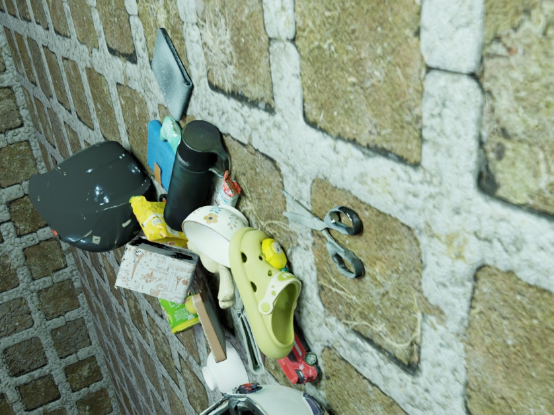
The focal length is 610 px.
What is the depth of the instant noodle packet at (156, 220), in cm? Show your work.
Edges: (130, 198), (186, 247)
Actual size parallel to the image plane ≈ 14.0 cm
Apparent size = √((186 - 130)² + (247 - 198)²) = 74 px
Depth = focal length · actual size / apparent size = 610 · 14.0 / 74 = 115.4 cm
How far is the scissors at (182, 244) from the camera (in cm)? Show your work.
Edges: (166, 225), (193, 281)
Actual size parallel to the image plane ≈ 13.2 cm
Apparent size = √((193 - 166)² + (281 - 225)²) = 62 px
Depth = focal length · actual size / apparent size = 610 · 13.2 / 62 = 129.9 cm
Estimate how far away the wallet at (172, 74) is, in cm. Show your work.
Edges: (159, 27), (180, 120)
Actual size parallel to the image plane ≈ 15.5 cm
Apparent size = √((180 - 159)² + (120 - 27)²) = 95 px
Depth = focal length · actual size / apparent size = 610 · 15.5 / 95 = 99.5 cm
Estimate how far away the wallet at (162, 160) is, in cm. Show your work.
Edges: (161, 123), (161, 185)
Actual size parallel to the image plane ≈ 11.6 cm
Apparent size = 185 - 123 = 62 px
Depth = focal length · actual size / apparent size = 610 · 11.6 / 62 = 114.1 cm
